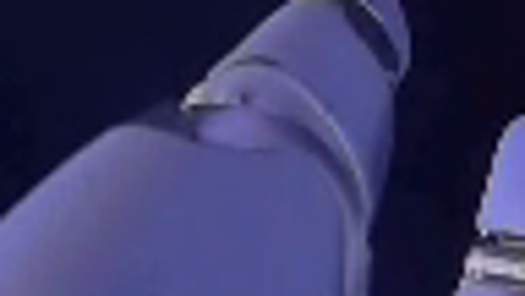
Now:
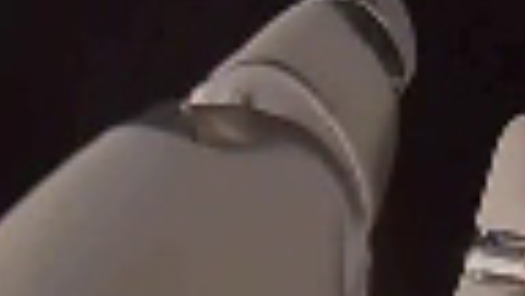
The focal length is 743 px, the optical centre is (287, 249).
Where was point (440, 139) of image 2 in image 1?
[434, 137]
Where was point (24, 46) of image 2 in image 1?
[39, 37]
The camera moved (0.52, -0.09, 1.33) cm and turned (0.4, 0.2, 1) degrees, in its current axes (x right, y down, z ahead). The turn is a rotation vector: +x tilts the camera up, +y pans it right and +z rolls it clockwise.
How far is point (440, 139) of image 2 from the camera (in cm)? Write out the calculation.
Same point in image 1: (434, 137)
Lens distortion: too large to triangulate
Depth ~ 57.3 cm
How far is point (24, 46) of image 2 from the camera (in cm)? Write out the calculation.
Same point in image 1: (39, 37)
Lens distortion: too large to triangulate
Depth ~ 69.3 cm
